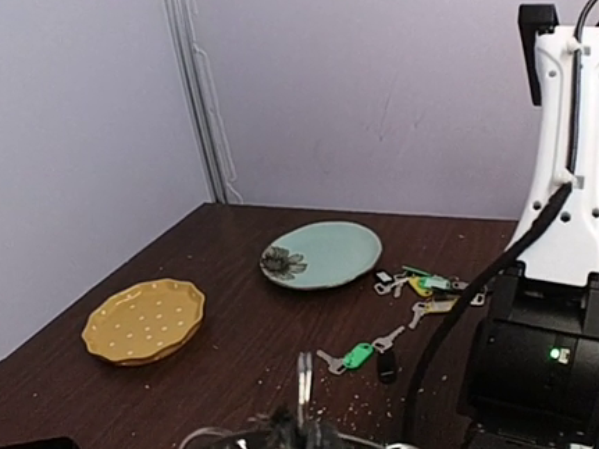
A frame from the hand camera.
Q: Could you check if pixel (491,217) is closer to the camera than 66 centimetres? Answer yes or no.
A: No.
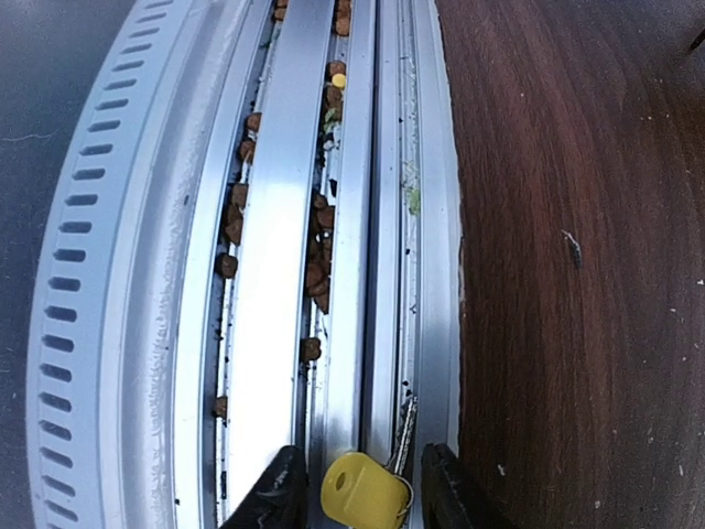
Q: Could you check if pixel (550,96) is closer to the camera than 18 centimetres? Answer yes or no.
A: Yes.
